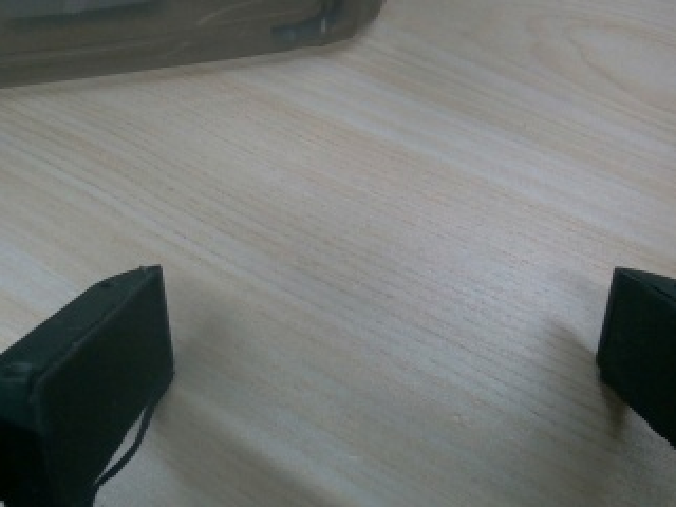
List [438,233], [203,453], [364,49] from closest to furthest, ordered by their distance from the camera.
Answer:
1. [203,453]
2. [438,233]
3. [364,49]

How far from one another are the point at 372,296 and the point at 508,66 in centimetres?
8.7

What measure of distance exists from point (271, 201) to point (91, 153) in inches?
2.07

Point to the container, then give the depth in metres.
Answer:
(108, 41), 0.143 metres

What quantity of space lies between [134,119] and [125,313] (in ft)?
0.266

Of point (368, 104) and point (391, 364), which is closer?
point (391, 364)

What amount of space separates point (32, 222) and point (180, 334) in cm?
5.1

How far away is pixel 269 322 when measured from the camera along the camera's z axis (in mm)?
103

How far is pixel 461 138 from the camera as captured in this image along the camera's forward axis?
0.413ft

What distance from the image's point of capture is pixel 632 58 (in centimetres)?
14.1

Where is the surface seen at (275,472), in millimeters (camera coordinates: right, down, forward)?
(-12, 42, 89)

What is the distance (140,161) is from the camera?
0.405ft

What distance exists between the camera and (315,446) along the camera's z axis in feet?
0.297

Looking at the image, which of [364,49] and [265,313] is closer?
[265,313]

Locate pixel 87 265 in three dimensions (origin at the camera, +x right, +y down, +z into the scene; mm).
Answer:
(-59, 3, 110)

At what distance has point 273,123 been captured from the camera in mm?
129

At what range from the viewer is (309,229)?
0.113 meters

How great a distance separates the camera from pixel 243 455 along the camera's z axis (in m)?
0.090
